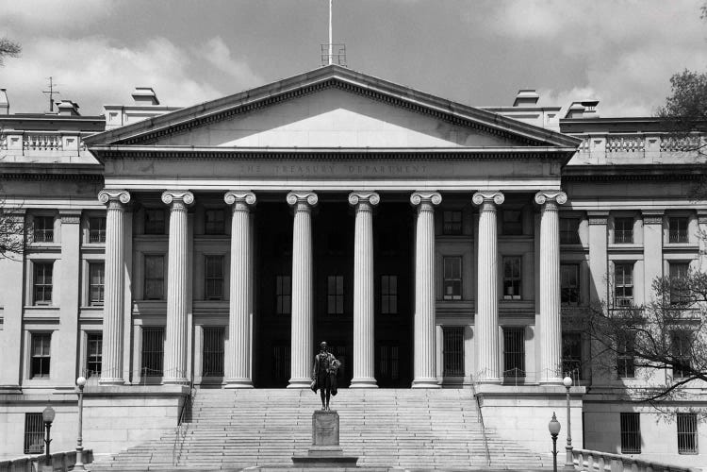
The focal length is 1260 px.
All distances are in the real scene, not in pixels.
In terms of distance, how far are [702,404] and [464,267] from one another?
14.6 m

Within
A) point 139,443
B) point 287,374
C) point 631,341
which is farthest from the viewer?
point 287,374

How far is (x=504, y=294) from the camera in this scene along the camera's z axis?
66875 mm

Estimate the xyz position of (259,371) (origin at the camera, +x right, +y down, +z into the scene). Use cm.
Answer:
(-518, 748, 6988)

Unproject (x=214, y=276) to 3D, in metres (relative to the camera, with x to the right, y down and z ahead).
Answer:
(-7.37, 2.12, 67.06)

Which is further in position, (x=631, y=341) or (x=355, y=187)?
(x=355, y=187)

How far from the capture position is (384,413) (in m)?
58.6

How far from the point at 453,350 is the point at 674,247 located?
1355 cm

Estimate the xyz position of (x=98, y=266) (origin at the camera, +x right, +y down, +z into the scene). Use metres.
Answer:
(-13.92, 1.67, 69.00)

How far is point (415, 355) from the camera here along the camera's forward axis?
209 feet

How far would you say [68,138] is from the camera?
6906cm

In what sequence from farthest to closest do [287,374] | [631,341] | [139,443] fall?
1. [287,374]
2. [139,443]
3. [631,341]

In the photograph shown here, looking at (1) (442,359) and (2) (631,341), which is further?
(1) (442,359)

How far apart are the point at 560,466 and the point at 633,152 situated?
864 inches

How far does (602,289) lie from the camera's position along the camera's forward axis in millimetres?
68688

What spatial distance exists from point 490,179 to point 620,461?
760 inches

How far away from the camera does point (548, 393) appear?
196 feet

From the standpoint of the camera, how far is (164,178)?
63750 mm

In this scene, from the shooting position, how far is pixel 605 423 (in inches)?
2640

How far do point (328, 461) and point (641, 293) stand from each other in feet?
91.7

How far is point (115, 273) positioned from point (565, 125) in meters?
29.6

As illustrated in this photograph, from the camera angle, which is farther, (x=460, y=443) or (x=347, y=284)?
(x=347, y=284)

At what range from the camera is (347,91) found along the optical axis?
64.4m
